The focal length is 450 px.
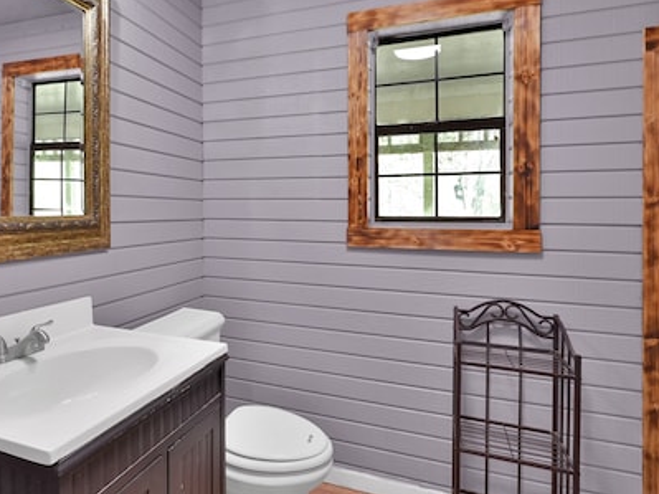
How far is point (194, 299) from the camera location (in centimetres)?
233

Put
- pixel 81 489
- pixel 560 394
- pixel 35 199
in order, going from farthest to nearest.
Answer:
pixel 560 394
pixel 35 199
pixel 81 489

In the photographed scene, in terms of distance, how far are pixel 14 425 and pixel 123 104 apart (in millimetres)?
1302

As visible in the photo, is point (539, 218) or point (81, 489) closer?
point (81, 489)

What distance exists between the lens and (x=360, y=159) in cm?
213

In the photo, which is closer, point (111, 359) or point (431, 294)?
point (111, 359)

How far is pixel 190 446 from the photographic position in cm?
125

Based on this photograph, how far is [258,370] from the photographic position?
238 cm

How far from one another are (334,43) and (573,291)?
1.51 meters

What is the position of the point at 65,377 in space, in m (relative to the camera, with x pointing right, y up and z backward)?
(-0.80, -0.39, -1.29)

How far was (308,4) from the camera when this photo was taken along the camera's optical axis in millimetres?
2143

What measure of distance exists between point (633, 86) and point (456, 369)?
129 centimetres

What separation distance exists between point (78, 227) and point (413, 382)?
1594 mm

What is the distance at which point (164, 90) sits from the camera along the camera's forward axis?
198 centimetres

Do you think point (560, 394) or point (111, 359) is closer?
point (111, 359)

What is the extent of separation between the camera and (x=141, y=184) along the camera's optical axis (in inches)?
73.0

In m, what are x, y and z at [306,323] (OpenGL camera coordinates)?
(-0.13, -0.37, -2.29)

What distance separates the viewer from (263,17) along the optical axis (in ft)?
7.22

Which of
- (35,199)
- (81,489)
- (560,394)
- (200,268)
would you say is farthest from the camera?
(200,268)

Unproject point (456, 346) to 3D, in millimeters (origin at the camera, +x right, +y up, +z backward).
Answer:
(484, -383, -1903)

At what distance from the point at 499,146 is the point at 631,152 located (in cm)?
47

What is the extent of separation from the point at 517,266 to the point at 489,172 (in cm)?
43

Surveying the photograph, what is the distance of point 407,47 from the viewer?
219cm
